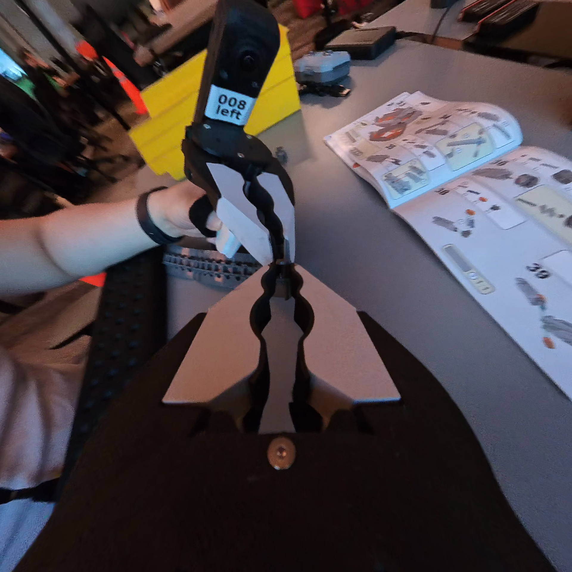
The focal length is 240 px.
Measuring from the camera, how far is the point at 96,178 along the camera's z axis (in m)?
3.030

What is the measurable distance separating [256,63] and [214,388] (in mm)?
225

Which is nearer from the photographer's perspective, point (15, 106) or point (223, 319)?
point (223, 319)

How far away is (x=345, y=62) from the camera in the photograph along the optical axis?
15.65 inches

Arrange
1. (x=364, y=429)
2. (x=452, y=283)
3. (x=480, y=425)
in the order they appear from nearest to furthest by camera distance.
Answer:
(x=364, y=429), (x=480, y=425), (x=452, y=283)

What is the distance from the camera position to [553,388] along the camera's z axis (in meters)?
0.135

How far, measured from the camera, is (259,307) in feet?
0.325

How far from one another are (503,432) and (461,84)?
1.256 ft

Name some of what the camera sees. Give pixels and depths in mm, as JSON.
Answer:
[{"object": "black perforated board", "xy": [124, 325], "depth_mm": 270}, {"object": "yellow bin", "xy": [173, 124], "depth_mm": 383}, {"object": "grey toothed strip", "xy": [210, 269], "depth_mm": 275}, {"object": "open instruction booklet", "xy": [464, 198], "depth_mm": 209}]

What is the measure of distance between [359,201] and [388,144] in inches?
3.12

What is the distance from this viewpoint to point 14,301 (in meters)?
1.974

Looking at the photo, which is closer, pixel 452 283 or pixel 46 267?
pixel 452 283

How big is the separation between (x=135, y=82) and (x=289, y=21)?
9.809 ft

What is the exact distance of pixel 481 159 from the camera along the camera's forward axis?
223 millimetres

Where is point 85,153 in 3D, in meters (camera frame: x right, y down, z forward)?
(-2.954, -1.953, 3.539)

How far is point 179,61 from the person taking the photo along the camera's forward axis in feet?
4.076

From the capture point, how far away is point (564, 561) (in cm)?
10.6

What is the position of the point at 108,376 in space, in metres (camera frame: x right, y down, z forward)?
(-0.177, 0.090, 0.239)
